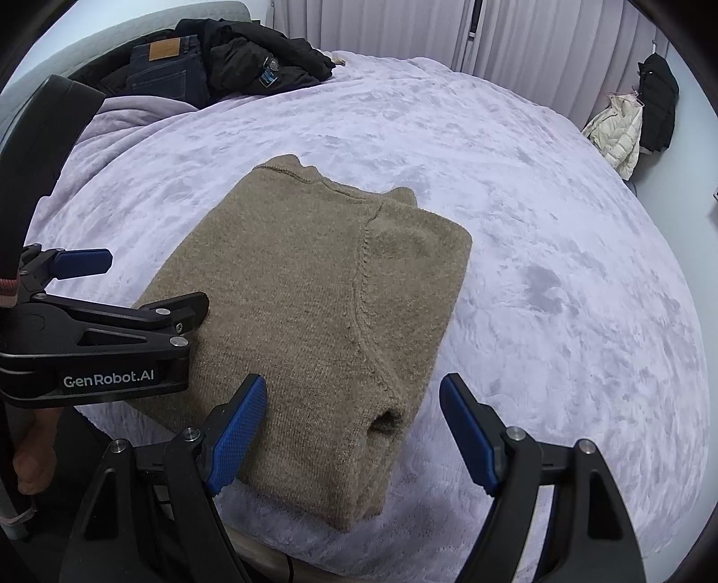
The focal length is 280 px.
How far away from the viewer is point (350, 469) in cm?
10.3

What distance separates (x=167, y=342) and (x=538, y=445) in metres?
0.131

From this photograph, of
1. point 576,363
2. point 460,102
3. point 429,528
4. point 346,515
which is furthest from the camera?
point 460,102

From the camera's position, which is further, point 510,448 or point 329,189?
point 329,189

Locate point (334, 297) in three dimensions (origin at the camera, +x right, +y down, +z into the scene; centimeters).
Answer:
(-1.0, -0.5, 16.3)

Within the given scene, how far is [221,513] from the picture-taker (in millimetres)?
124

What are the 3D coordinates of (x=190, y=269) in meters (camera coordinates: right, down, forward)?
(-0.114, -0.026, 0.170)

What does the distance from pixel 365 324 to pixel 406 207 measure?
135mm

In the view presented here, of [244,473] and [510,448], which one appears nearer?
[510,448]

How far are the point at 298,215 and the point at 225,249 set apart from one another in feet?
0.230

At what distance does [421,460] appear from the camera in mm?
149

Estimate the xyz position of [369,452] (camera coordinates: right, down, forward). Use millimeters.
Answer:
(9, 69, 117)

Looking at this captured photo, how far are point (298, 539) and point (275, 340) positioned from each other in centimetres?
12.7

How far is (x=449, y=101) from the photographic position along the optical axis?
578mm

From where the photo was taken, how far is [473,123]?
0.476 m

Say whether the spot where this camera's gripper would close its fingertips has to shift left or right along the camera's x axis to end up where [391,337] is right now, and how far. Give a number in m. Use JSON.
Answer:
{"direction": "right", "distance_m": 0.021}

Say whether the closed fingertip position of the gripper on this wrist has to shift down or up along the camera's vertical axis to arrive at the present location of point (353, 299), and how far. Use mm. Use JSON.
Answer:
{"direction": "up", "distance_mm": 40}

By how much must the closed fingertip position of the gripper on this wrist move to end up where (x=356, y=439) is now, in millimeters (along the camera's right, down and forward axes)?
(1, 21, -20)

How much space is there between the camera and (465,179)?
338 mm

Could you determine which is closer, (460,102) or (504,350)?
(504,350)

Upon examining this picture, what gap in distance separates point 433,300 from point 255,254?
0.125 metres

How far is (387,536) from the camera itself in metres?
0.124

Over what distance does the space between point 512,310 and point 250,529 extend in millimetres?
258

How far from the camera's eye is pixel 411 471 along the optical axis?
145 mm

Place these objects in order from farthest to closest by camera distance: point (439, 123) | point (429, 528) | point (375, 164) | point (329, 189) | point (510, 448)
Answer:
point (439, 123) → point (375, 164) → point (329, 189) → point (429, 528) → point (510, 448)

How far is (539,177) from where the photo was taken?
0.362 metres

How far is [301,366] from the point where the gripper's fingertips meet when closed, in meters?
0.027
